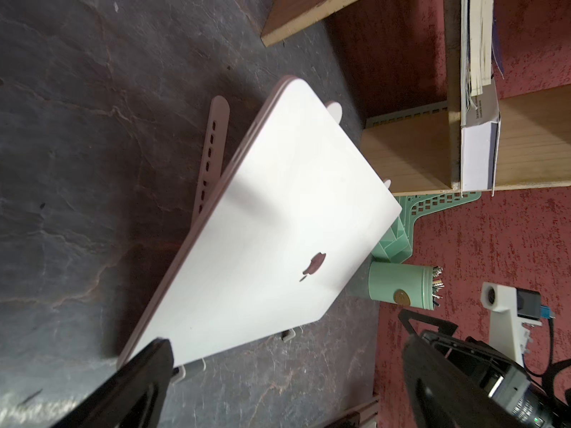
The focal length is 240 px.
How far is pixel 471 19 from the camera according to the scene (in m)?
0.238

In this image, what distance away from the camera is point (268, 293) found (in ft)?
0.739

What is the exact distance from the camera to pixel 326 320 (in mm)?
460

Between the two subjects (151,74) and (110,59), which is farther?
(151,74)

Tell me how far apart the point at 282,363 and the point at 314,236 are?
21.8 cm

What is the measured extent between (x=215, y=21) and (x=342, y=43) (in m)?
0.402

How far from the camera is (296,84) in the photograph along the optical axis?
0.406 feet

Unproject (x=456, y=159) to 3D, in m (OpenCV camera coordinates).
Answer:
(0.284, -0.085, 0.396)

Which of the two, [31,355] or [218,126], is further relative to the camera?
[218,126]

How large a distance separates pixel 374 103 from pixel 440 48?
0.628 feet

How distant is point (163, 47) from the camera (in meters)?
0.207

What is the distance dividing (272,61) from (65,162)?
0.911 ft

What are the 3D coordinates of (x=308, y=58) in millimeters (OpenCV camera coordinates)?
(40, -257, 421)

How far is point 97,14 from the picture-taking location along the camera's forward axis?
16.9 cm

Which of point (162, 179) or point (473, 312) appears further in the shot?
point (473, 312)

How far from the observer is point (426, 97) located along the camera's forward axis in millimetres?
641

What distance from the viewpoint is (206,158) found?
0.784ft
